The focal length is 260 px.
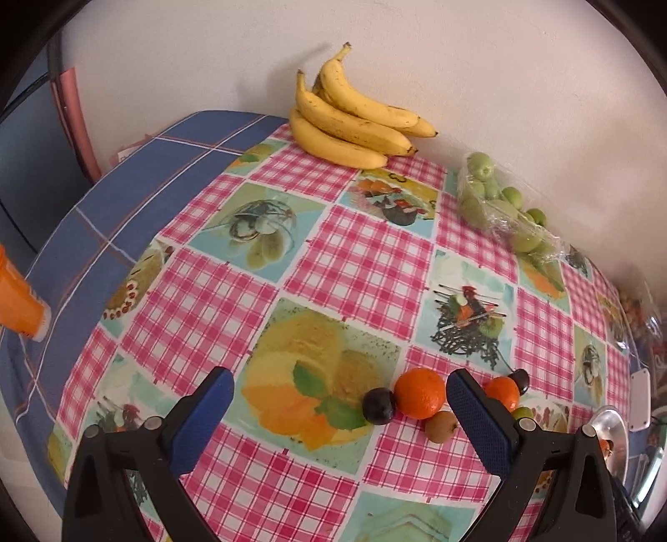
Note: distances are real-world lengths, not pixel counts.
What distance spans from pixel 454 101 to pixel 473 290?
28.8 cm

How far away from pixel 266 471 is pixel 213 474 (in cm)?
4.2

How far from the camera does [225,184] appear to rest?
28.1 cm

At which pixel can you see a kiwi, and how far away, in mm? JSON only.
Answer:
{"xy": [441, 426], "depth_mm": 159}

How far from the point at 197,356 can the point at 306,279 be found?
0.385 ft

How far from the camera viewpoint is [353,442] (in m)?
0.167

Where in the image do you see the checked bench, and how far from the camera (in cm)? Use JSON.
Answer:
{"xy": [363, 254], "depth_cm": 24.9}

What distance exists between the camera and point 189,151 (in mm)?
322

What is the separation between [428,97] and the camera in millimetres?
285

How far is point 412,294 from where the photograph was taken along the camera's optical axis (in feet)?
0.770

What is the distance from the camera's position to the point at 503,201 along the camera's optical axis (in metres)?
0.290

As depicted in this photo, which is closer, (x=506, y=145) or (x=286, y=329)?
(x=286, y=329)

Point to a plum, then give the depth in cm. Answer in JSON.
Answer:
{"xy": [378, 405], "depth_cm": 16.2}

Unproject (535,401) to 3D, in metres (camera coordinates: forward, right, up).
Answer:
(0.191, 0.207, -0.113)

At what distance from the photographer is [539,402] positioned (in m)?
0.191

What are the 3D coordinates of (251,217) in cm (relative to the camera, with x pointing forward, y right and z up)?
(25.7, -9.4, 8.2)

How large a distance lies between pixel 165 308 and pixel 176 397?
83 millimetres

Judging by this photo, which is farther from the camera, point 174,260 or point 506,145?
point 506,145

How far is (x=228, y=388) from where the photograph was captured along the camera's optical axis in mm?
97

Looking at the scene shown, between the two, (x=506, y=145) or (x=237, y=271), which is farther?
(x=506, y=145)
